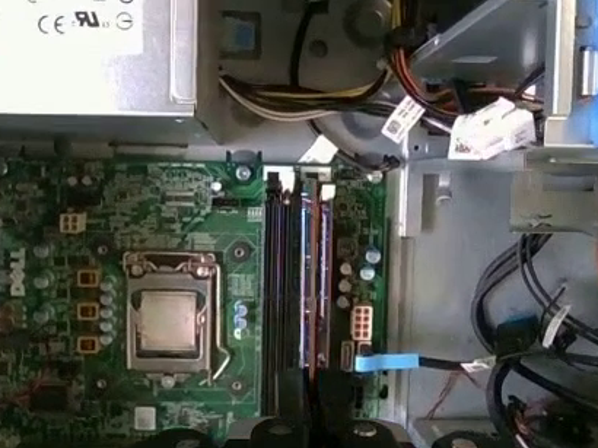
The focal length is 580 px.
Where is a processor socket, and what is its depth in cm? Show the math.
Position in the image: (174, 295)
Endpoints: (171, 253), (171, 372)
Apparent size = 372 − 253 = 119 px
True size ≈ 6.6 cm
Distance = focal length × true size / apparent size = 580 × 6.6 / 119 = 32.2 cm
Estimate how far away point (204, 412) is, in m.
0.32
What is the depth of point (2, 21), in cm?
16.9
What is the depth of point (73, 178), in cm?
30.2
